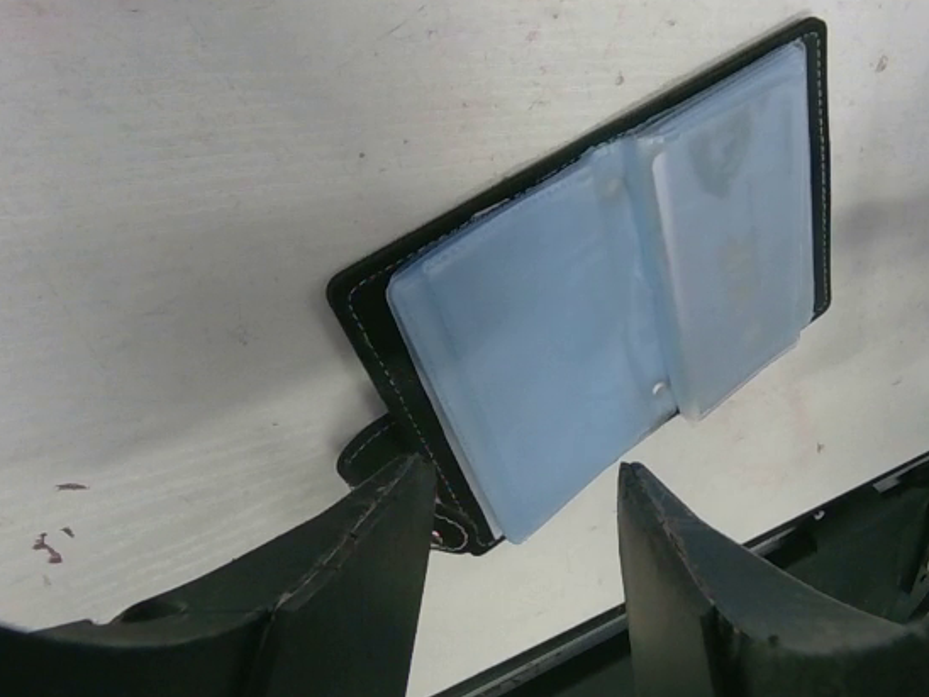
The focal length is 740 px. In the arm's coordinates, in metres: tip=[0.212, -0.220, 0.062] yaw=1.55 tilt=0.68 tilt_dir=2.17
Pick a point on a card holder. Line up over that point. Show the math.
Card holder: at (578, 309)
Spot straight below the gripper: (432, 388)
Error right in the image: about 0.046 m
Error up in the image: about 0.010 m
Image right, in the arm's axes = (cos(yaw), sin(yaw)) = (cos(1.55), sin(1.55)) = (0.021, 1.000)
Image up, in the arm's axes = (-sin(yaw), cos(yaw)) = (-1.000, 0.021)
Move = error right * image right + error up * image up = 0.046 * (0.021, 1.000) + 0.010 * (-1.000, 0.021) = (-0.009, 0.046) m
Goal = tip + move = (0.212, -0.220) + (-0.009, 0.046) = (0.203, -0.174) m
Distance to move = sqrt((-0.009)^2 + 0.046^2) = 0.047 m
Lined up before moving (within 0.02 m)? 0.047 >= 0.02, so no
